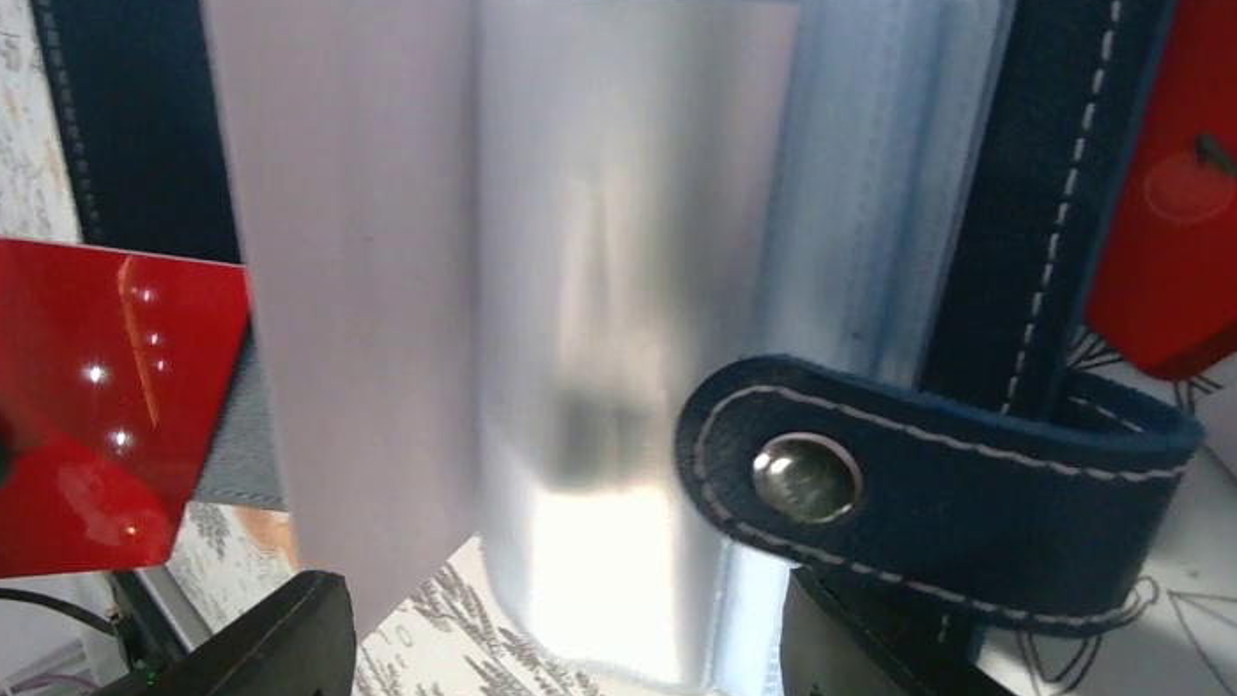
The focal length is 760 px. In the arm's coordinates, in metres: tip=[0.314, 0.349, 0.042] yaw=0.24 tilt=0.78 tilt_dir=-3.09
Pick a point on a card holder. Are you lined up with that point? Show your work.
Card holder: pixel (1018, 461)
Where the gripper would land if lowered vertically: (637, 570)
Gap right in the picture ≈ 0.043 m
Gap up in the picture ≈ 0.032 m
Picture right, in the arm's axes = (cos(yaw), sin(yaw)) = (cos(0.24), sin(0.24)) = (0.971, 0.238)
Picture up, in the arm's axes = (-sin(yaw), cos(yaw)) = (-0.238, 0.971)
Move = gap right · picture right + gap up · picture up = 0.043 · (0.971, 0.238) + 0.032 · (-0.238, 0.971) = (0.034, 0.041) m
Goal = tip + move = (0.314, 0.349) + (0.034, 0.041) = (0.348, 0.390) m
Length of the move = √(0.034² + 0.041²) = 0.053 m
Lined up (within 0.02 m)? 0.053 ≥ 0.02, so no
